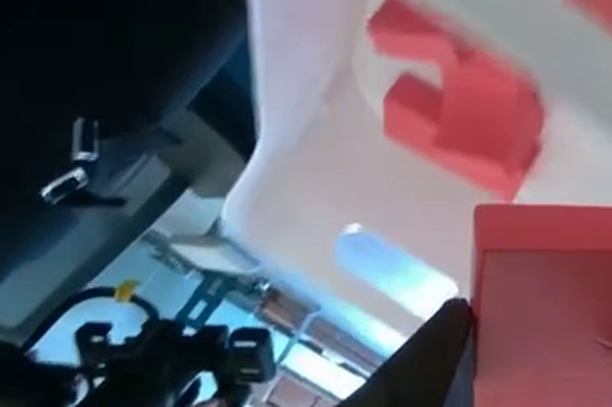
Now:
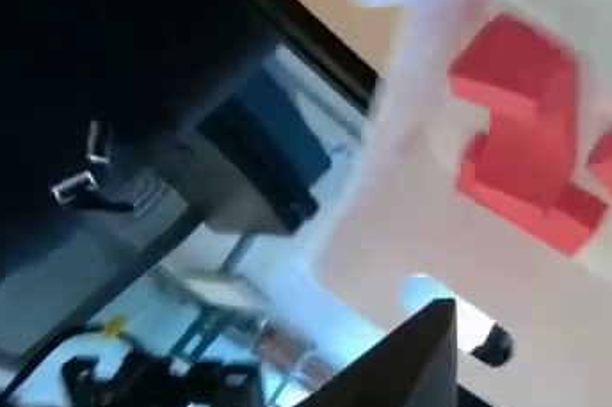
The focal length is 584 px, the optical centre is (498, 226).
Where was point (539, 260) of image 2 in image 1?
hidden
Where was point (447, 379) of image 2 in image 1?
on the gripper
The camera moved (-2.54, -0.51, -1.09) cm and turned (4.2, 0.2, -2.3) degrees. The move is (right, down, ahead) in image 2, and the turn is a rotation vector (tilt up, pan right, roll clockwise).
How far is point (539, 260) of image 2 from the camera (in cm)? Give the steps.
Match in image 1: hidden, so can't triangulate
Depth ≈ 25.0 cm
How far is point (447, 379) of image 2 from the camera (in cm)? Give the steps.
Match in image 1: it moves with the camera, so can't triangulate
Depth ≈ 9.0 cm
